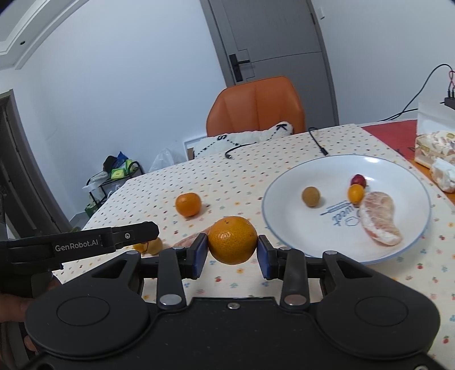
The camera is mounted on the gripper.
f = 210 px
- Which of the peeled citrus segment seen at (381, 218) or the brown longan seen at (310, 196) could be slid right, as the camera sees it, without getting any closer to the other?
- the peeled citrus segment
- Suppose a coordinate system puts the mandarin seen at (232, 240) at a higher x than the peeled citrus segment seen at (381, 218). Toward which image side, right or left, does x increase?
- left
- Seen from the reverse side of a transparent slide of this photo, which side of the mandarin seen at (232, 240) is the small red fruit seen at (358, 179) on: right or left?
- left
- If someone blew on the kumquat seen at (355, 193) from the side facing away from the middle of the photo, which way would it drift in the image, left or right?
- left
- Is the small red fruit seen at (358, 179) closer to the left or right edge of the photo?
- right
